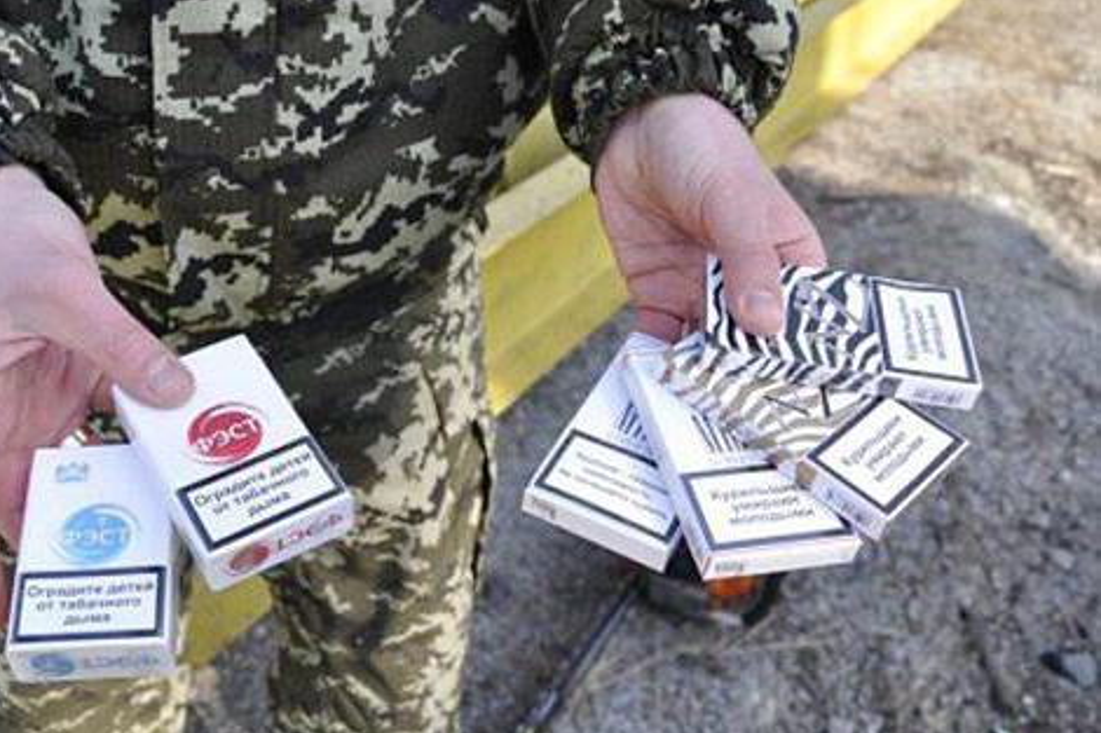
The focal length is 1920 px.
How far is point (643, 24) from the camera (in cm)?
53.6
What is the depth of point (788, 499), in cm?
53.9
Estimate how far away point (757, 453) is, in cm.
55.3
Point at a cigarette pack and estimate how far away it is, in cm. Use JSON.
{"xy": [821, 434], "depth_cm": 54.1}
